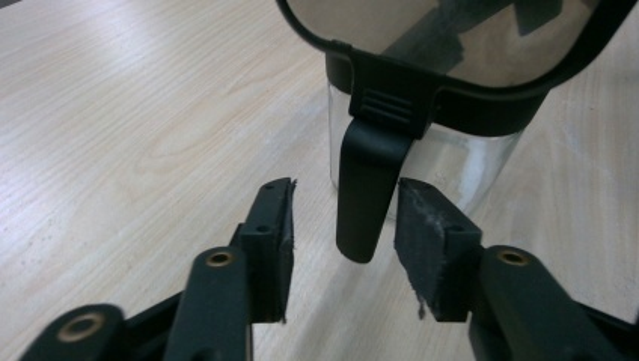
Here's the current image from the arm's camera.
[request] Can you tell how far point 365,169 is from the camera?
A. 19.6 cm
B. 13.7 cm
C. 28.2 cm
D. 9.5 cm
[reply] D. 9.5 cm
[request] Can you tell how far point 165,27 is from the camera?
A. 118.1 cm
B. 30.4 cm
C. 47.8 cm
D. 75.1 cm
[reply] B. 30.4 cm
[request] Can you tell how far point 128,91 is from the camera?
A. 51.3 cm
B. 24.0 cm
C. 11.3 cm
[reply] B. 24.0 cm
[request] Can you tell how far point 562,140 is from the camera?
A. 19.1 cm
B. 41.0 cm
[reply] A. 19.1 cm
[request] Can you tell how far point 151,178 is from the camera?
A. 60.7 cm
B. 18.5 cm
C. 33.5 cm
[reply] B. 18.5 cm
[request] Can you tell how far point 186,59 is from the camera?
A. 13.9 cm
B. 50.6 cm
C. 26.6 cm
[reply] C. 26.6 cm
